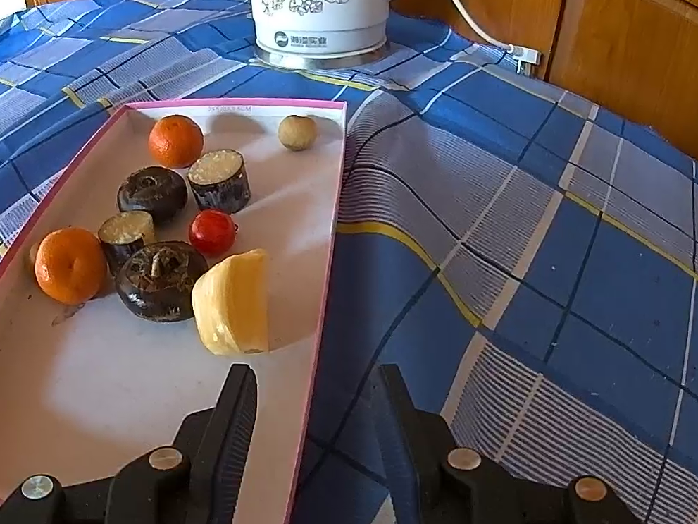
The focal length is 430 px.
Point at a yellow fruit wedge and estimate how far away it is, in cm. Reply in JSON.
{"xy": [230, 295], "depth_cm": 18.1}
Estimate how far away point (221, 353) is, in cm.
18.9
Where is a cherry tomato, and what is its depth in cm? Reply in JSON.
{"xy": [210, 230], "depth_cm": 22.8}
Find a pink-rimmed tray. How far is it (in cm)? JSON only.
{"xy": [39, 390], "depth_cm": 18.5}
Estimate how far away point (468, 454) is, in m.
0.077
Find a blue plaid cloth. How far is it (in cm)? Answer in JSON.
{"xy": [594, 304], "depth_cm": 22.5}
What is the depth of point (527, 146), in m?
0.326
